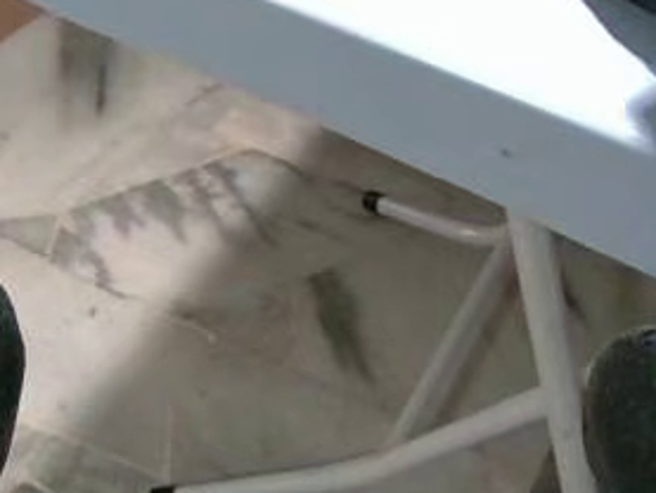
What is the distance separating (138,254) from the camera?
3.681 feet

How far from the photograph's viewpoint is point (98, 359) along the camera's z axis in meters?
1.023

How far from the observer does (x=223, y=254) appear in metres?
1.136

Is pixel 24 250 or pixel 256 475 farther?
pixel 24 250

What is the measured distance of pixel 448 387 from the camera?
1.033 m

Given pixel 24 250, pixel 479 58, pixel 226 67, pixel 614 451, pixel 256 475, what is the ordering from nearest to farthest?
pixel 614 451 < pixel 479 58 < pixel 226 67 < pixel 256 475 < pixel 24 250

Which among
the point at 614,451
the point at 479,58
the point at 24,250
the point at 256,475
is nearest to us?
the point at 614,451

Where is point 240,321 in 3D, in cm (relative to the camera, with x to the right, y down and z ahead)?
(-10.0, 8.4, 107.5)

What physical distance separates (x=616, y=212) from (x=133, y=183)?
0.981m

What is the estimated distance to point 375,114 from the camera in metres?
0.298

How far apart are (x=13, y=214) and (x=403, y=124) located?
94.0 centimetres

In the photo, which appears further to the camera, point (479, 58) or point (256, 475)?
point (256, 475)

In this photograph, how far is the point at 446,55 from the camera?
278 mm

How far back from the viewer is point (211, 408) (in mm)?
1000

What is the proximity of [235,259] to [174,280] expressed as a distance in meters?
0.078

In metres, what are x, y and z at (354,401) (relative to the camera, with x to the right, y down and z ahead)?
(0.026, 0.165, 1.024)

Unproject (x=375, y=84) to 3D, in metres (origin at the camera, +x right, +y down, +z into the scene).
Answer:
(0.013, -0.048, 0.291)

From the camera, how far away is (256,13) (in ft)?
0.973

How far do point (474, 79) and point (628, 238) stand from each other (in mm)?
62

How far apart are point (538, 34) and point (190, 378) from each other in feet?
2.588

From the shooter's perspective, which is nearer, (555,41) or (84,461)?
(555,41)

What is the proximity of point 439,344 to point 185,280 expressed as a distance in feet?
0.971

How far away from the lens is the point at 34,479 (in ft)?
3.057
